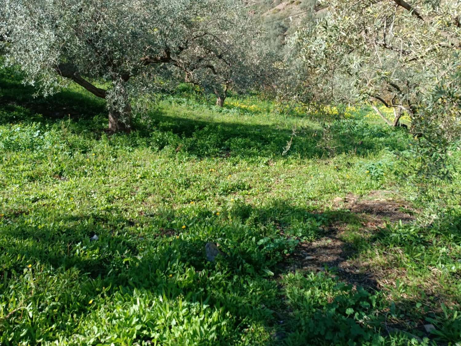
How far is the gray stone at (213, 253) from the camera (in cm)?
399.2
